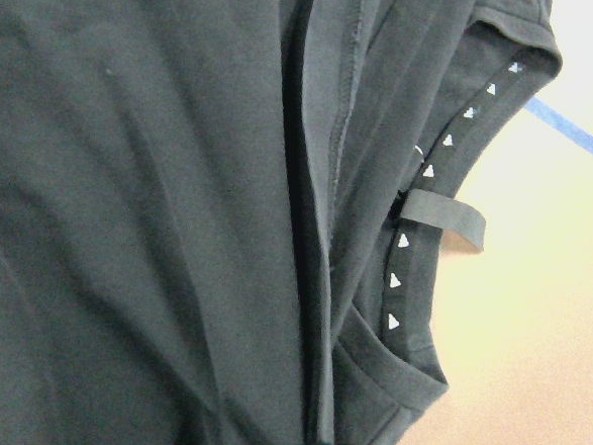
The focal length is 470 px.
what is distance of the collar at column 401, row 242 to the camera
Answer:
Its depth is about 8.8 inches.
From the camera, how far is the point at column 22, row 149?
Answer:
Approximately 7.2 inches.
Between the collar at column 401, row 242 and the point at column 22, row 149, how far is it?
Answer:
6.6 inches or so.
How much distance separates the camera from the point at column 112, row 70?
Answer:
The depth is 7.4 inches.
Give me the range from the camera to the point at column 294, row 430.
Answer:
Depth: 6.5 inches.
